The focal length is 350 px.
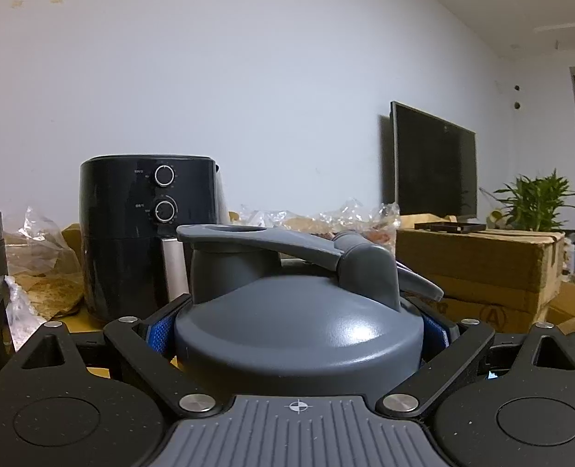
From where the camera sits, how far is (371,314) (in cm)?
9.3

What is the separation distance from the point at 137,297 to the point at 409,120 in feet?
4.891

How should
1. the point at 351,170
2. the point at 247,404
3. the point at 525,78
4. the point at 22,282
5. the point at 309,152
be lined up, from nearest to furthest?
the point at 247,404 → the point at 22,282 → the point at 309,152 → the point at 351,170 → the point at 525,78

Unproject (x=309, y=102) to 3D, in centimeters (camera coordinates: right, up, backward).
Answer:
(8.6, 51.6, -129.4)

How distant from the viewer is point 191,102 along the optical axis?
1.009 meters

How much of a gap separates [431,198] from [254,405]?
181.8cm

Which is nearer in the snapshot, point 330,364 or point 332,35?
point 330,364

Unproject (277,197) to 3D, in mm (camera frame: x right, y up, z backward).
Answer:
(-38, 131, -1238)

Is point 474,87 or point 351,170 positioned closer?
point 351,170

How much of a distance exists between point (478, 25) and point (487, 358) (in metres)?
3.095

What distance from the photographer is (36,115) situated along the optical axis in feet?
2.371

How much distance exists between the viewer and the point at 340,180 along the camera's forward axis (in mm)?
1426

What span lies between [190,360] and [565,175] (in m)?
3.501

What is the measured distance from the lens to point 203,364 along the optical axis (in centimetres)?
8.9

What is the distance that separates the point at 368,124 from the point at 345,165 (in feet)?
0.854

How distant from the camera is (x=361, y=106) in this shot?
4.821 ft

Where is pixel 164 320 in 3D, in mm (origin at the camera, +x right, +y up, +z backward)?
(-40, -28, -105)

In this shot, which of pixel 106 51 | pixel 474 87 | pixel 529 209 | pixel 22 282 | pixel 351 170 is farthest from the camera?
pixel 474 87

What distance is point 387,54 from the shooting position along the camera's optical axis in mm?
1571

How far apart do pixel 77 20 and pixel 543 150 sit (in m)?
3.526

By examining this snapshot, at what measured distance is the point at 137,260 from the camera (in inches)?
20.29

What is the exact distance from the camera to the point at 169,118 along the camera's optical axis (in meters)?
0.974

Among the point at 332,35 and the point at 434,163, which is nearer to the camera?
the point at 332,35
